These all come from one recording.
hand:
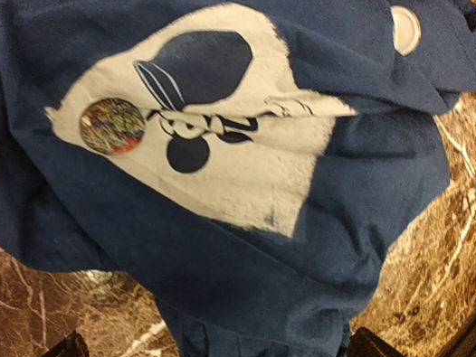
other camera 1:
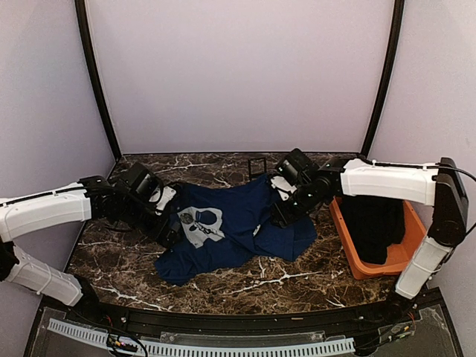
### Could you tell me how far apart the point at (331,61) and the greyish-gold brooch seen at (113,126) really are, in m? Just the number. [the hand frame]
0.145

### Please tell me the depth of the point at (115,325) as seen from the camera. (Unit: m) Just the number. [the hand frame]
0.187

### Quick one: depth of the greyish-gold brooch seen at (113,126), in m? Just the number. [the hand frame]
0.186

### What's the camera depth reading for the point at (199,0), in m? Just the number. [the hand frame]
0.184

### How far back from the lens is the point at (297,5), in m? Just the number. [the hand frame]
0.190

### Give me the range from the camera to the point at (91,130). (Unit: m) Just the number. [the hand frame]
0.179

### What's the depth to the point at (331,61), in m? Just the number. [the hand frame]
0.183

